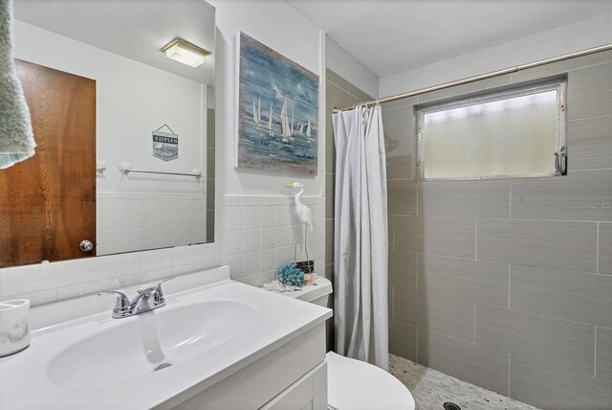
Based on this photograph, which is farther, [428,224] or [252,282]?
[428,224]

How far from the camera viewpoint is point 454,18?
1.72 metres

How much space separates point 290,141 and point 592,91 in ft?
5.60

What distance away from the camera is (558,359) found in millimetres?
1672

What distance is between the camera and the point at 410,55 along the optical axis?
2.14m

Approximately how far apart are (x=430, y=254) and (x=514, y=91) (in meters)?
1.22

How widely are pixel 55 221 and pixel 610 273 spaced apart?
2.50 meters

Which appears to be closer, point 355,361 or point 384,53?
point 355,361

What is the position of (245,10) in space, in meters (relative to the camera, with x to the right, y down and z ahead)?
(-0.29, -0.94, 1.39)

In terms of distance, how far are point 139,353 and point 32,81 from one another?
0.84 metres

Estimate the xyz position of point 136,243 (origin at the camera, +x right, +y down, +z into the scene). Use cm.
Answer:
(-60, 14, 101)

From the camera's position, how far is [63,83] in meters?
0.87

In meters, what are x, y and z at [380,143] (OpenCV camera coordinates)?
(0.46, -0.38, 1.76)

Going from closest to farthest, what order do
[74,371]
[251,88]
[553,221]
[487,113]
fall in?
1. [74,371]
2. [251,88]
3. [553,221]
4. [487,113]

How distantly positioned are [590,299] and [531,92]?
1282mm

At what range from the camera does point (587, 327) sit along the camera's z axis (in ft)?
5.24

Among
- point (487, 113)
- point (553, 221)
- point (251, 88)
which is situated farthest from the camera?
point (487, 113)

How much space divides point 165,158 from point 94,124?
25 cm

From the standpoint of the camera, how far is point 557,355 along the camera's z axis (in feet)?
5.49

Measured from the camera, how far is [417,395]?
5.94 ft

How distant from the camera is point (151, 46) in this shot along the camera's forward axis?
3.50 feet

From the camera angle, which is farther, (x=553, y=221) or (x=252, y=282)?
(x=553, y=221)

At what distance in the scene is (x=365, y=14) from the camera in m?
1.70
